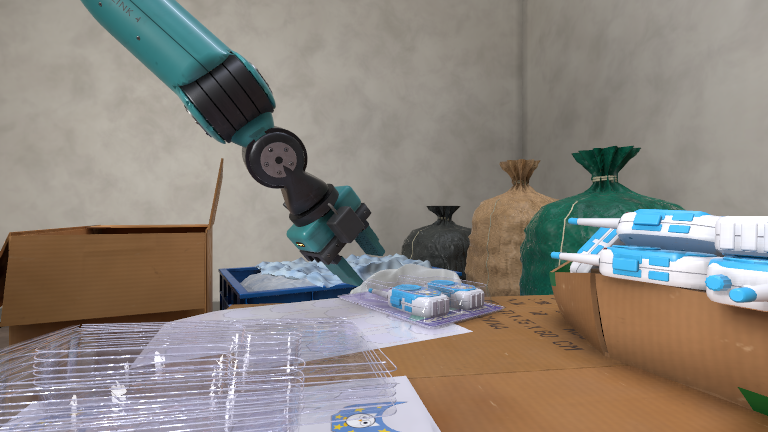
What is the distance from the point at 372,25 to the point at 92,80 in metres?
1.565

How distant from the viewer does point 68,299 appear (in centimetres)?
63.0

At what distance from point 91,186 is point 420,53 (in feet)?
6.520

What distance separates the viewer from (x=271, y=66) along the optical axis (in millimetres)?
2127

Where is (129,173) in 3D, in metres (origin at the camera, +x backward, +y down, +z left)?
(-2.027, -0.231, 1.386)

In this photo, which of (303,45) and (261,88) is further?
(303,45)

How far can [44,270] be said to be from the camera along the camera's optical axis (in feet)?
2.056

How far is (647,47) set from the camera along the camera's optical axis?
1.404 m

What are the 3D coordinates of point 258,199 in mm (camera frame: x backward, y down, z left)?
(-2120, -94, 715)

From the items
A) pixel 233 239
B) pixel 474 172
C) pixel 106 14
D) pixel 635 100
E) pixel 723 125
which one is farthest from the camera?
pixel 474 172

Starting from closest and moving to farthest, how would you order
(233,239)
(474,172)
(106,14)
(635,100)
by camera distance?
(106,14), (635,100), (233,239), (474,172)

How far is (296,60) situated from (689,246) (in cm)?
218.6

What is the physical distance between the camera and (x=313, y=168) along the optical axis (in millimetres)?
2161

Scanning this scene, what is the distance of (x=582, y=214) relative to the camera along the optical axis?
0.878m

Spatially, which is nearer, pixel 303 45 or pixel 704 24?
pixel 704 24

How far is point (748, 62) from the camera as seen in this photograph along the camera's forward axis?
106.3 cm

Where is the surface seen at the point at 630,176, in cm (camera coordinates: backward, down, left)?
(-148.5, -15.8, -98.3)

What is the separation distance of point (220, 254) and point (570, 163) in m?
1.926

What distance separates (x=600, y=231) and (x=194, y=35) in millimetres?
490

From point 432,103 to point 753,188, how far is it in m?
1.542

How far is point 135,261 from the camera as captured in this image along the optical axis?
681 mm

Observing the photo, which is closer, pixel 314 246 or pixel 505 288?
pixel 314 246

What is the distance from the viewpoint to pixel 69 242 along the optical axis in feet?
2.130
